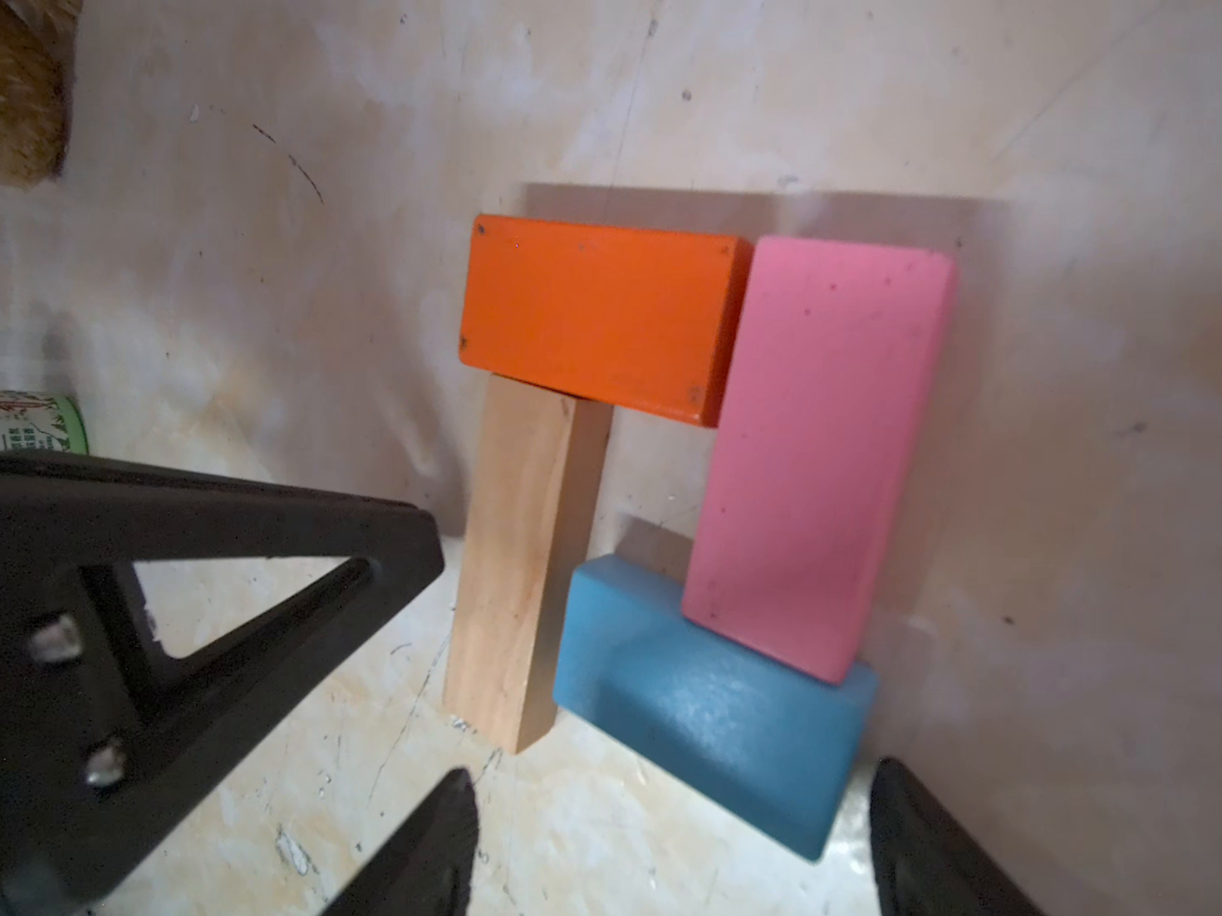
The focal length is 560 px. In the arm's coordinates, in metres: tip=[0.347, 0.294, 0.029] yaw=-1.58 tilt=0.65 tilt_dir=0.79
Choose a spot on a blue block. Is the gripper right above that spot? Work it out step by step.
Blue block: pixel (733, 721)
Going straight down, the gripper lands at: (683, 789)
Error right in the picture ≈ 0.010 m
Error up in the picture ≈ 0.013 m
Picture right, in the arm's axes = (cos(yaw), sin(yaw)) = (cos(-1.58), sin(-1.58)) = (-0.009, -1.000)
Picture up, in the arm's axes = (-sin(yaw), cos(yaw)) = (1.000, -0.009)
Move = error right × picture right + error up × picture up = 0.010 × (-0.009, -1.000) + 0.013 × (1.000, -0.009) = (0.013, -0.010) m
New position = tip + move = (0.347, 0.294) + (0.013, -0.010) = (0.360, 0.284) m
Distance to move = √(0.013² + (-0.010)²) = 0.016 m
Lined up (within 0.02 m)? 0.016 < 0.02, so yes
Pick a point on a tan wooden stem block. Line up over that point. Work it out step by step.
Tan wooden stem block: pixel (544, 430)
Going straight down, the gripper lands at: (683, 789)
Error right in the picture ≈ -0.032 m
Error up in the picture ≈ 0.061 m
Picture right, in the arm's axes = (cos(yaw), sin(yaw)) = (cos(-1.58), sin(-1.58)) = (-0.009, -1.000)
Picture up, in the arm's axes = (-sin(yaw), cos(yaw)) = (1.000, -0.009)
Move = error right × picture right + error up × picture up = -0.032 × (-0.009, -1.000) + 0.061 × (1.000, -0.009) = (0.061, 0.031) m
New position = tip + move = (0.347, 0.294) + (0.061, 0.031) = (0.408, 0.325) m
Distance to move = √(0.061² + 0.031²) = 0.068 m
Already lined up (within 0.02 m)? 0.068 ≥ 0.02, so no
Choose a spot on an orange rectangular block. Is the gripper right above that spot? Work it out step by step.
Orange rectangular block: pixel (600, 313)
Going straight down, the gripper lands at: (683, 789)
Error right in the picture ≈ -0.015 m
Error up in the picture ≈ 0.080 m
Picture right, in the arm's axes = (cos(yaw), sin(yaw)) = (cos(-1.58), sin(-1.58)) = (-0.009, -1.000)
Picture up, in the arm's axes = (-sin(yaw), cos(yaw)) = (1.000, -0.009)
Move = error right × picture right + error up × picture up = -0.015 × (-0.009, -1.000) + 0.080 × (1.000, -0.009) = (0.080, 0.014) m
New position = tip + move = (0.347, 0.294) + (0.080, 0.014) = (0.427, 0.308) m
Distance to move = √(0.080² + 0.014²) = 0.081 m
Lined up (within 0.02 m)? 0.081 ≥ 0.02, so no
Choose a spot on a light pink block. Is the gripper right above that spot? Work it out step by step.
Light pink block: pixel (849, 309)
Going straight down, the gripper lands at: (683, 789)
Error right in the picture ≈ 0.028 m
Error up in the picture ≈ 0.075 m
Picture right, in the arm's axes = (cos(yaw), sin(yaw)) = (cos(-1.58), sin(-1.58)) = (-0.009, -1.000)
Picture up, in the arm's axes = (-sin(yaw), cos(yaw)) = (1.000, -0.009)
Move = error right × picture right + error up × picture up = 0.028 × (-0.009, -1.000) + 0.075 × (1.000, -0.009) = (0.075, -0.029) m
New position = tip + move = (0.347, 0.294) + (0.075, -0.029) = (0.422, 0.265) m
Distance to move = √(0.075² + (-0.029)²) = 0.080 m
Lined up (within 0.02 m)? 0.080 ≥ 0.02, so no
